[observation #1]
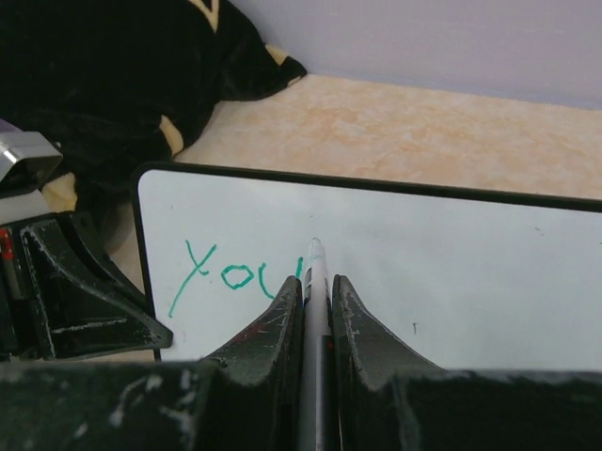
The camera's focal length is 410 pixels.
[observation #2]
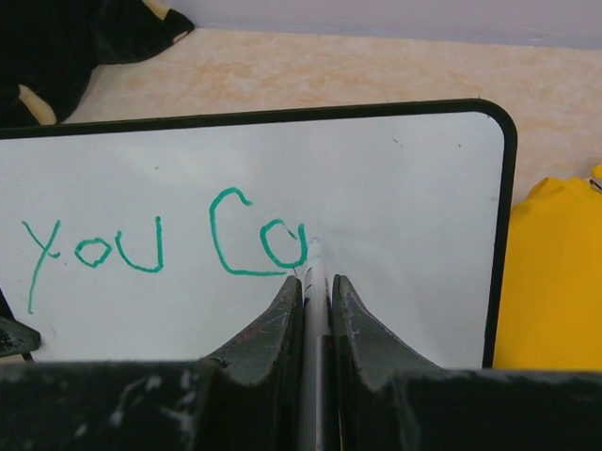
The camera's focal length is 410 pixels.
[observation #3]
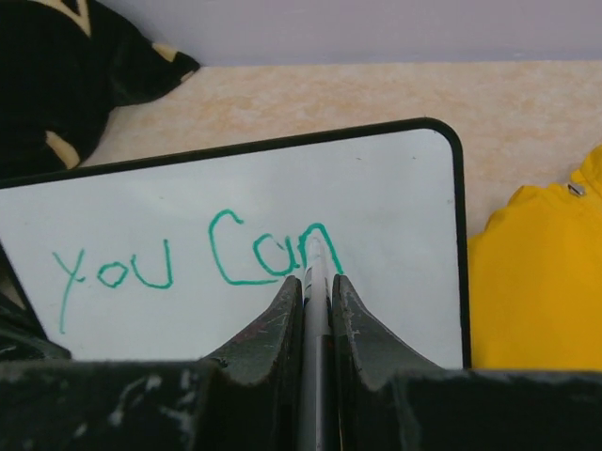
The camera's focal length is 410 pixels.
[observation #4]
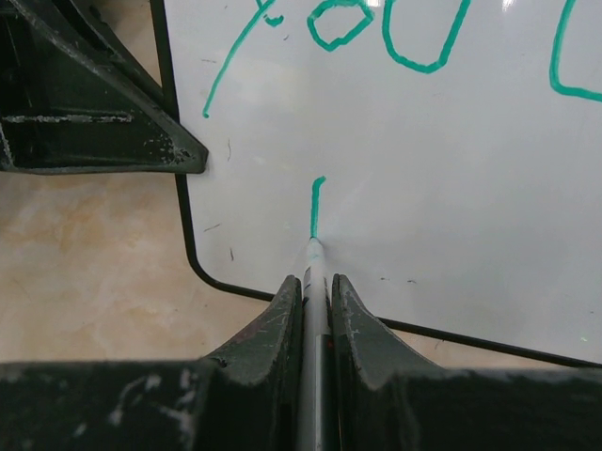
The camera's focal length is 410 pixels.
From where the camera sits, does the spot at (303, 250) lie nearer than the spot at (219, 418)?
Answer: No
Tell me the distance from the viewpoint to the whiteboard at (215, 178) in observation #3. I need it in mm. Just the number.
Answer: 237
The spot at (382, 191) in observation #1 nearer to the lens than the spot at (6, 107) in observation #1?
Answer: Yes
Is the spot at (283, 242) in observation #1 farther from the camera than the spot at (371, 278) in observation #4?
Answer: Yes
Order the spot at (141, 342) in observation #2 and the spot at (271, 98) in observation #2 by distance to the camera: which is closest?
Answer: spot at (141, 342) in observation #2
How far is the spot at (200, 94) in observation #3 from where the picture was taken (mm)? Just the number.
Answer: 592
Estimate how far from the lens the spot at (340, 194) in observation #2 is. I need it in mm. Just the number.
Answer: 202
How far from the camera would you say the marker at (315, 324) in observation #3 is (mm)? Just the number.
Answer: 114
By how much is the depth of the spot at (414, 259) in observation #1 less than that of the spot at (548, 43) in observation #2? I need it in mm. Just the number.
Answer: 240
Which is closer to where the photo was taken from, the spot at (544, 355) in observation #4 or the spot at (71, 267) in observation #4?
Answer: spot at (544, 355) in observation #4
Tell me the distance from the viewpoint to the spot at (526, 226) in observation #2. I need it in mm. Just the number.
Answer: 280
